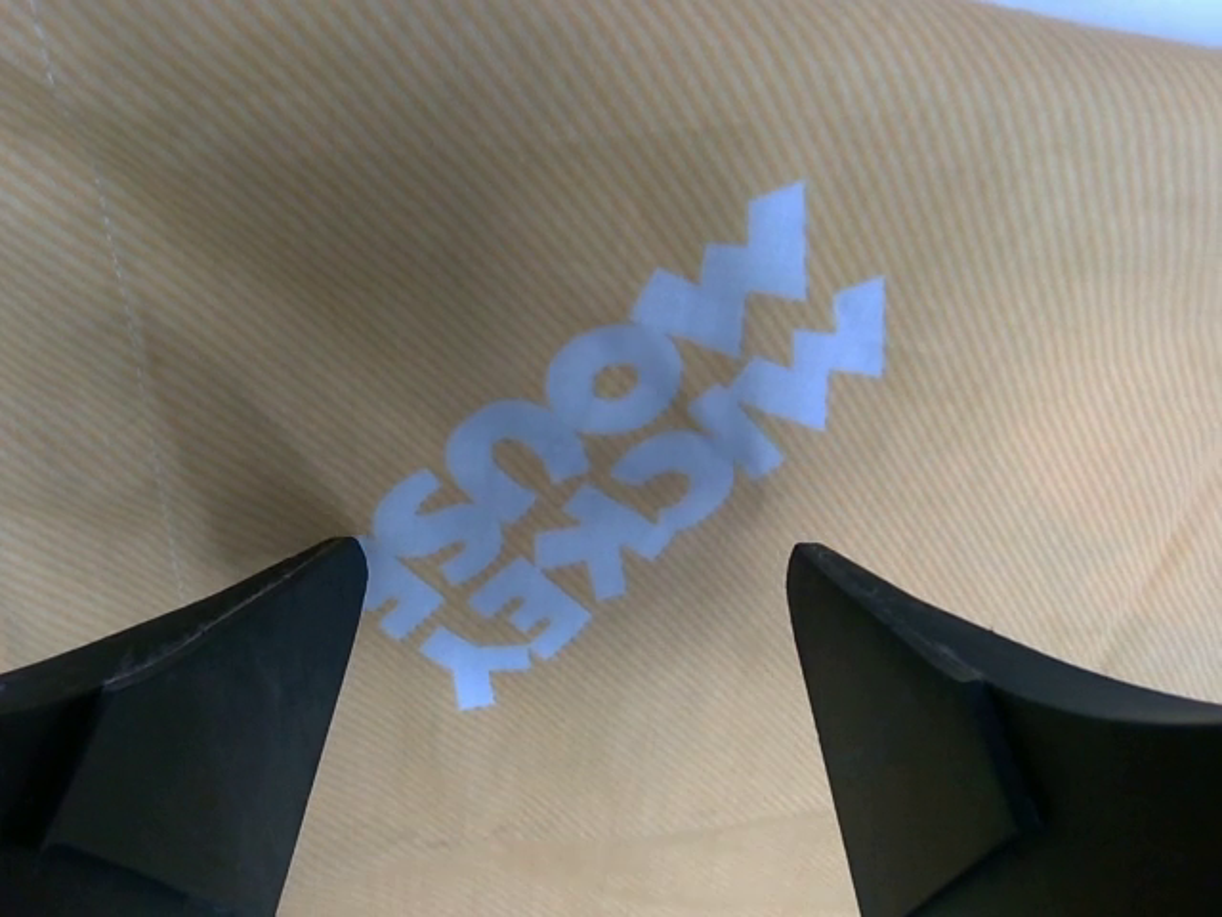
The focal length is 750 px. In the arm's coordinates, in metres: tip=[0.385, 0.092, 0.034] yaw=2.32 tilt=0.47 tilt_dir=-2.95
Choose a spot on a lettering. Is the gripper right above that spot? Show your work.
Lettering: pixel (634, 455)
Spot straight below the gripper: (565, 527)
Offset right in the image ≈ 0.014 m
Offset up in the image ≈ 0.015 m
Image right, in the arm's axes = (cos(yaw), sin(yaw)) = (cos(2.32), sin(2.32)) = (-0.681, 0.732)
Image up, in the arm's axes = (-sin(yaw), cos(yaw)) = (-0.732, -0.681)
Move = offset right × image right + offset up × image up = 0.014 × (-0.681, 0.732) + 0.015 × (-0.732, -0.681) = (-0.021, 0.000) m
New position = tip + move = (0.385, 0.092) + (-0.021, 0.000) = (0.364, 0.092) m
Length of the move = √((-0.021)² + 0.000²) = 0.021 m
Lined up (within 0.02 m)? 0.021 ≥ 0.02, so no
